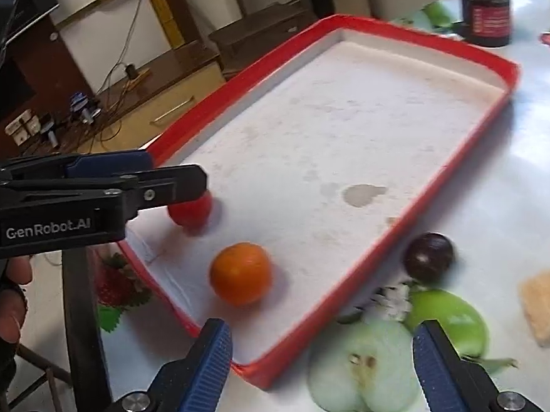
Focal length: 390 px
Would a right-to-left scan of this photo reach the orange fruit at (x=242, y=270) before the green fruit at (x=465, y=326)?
No
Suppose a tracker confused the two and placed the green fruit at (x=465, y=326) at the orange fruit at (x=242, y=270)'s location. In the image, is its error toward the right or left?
Left
